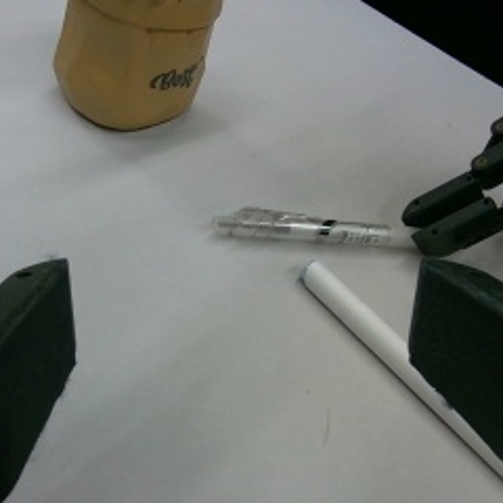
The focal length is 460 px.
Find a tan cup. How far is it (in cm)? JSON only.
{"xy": [130, 49], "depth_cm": 22.0}
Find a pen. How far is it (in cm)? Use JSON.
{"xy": [254, 223], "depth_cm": 22.7}
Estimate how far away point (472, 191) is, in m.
0.24
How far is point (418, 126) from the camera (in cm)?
35.9
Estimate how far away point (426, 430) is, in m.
0.18
